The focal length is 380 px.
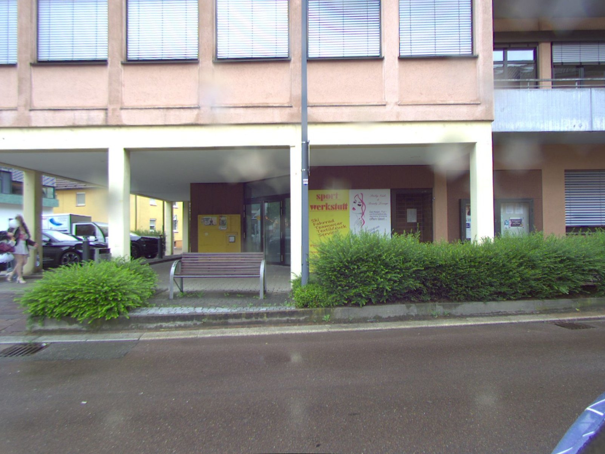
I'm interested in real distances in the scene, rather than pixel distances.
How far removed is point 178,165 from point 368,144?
18.0ft

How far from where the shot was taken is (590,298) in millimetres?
7211

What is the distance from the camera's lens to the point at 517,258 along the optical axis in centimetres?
688

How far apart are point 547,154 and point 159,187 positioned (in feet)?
45.5

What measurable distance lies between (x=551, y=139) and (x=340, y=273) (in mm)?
8112

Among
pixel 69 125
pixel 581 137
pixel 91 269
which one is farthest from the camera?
pixel 581 137

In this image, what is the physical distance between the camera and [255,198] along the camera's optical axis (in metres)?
13.6

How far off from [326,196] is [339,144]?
2784 millimetres

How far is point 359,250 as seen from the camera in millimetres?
6417

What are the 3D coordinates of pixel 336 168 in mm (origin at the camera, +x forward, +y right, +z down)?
(10735, 969, -1601)

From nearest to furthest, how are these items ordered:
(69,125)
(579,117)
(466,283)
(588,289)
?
(466,283), (588,289), (69,125), (579,117)

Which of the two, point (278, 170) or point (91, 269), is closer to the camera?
point (91, 269)

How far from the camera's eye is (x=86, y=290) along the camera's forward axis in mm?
5630

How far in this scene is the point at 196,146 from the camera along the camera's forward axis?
8190mm

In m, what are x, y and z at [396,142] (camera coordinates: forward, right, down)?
(8.09, 2.02, -1.76)

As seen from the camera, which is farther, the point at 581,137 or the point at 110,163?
the point at 581,137

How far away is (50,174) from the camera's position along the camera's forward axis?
11598mm

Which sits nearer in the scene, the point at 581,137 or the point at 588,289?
the point at 588,289

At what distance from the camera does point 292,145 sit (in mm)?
8100

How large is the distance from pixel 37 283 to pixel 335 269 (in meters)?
4.71

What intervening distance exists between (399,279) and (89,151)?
7.38m

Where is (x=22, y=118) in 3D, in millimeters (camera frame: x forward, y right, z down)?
(8089, -6122, -2266)

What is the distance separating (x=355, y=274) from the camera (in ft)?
20.9
